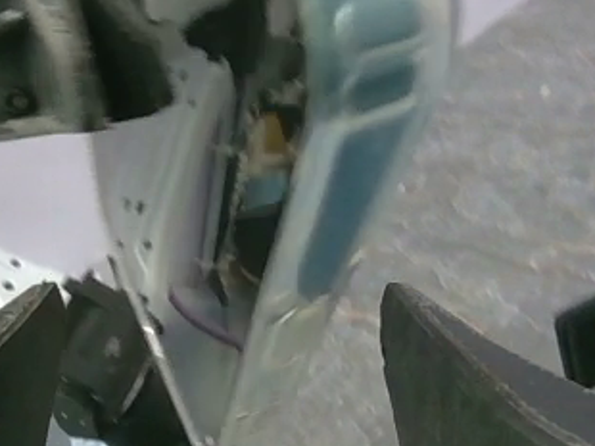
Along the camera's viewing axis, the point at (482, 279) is 0.544 m out.
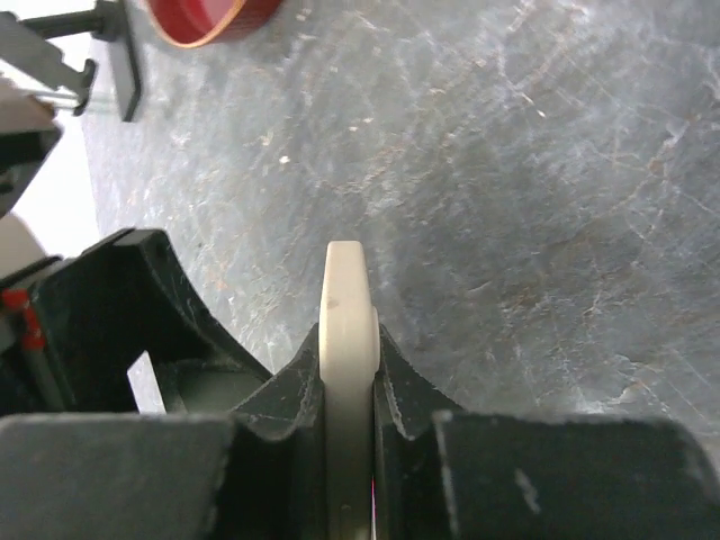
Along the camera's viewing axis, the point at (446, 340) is 0.178 m out.
